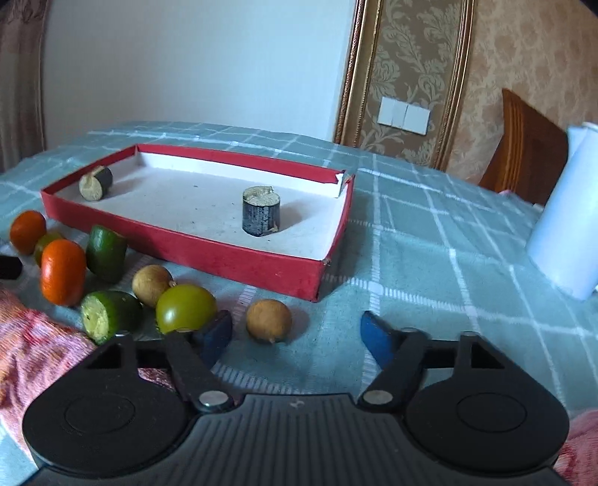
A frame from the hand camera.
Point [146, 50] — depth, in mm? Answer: The camera is 680 mm from point [146, 50].
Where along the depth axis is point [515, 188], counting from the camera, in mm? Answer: Its depth is about 795 mm.
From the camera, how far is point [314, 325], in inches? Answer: 6.8 in, roughly.
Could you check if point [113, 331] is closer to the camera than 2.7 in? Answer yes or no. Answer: no
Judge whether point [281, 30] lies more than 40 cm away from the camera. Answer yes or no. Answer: yes
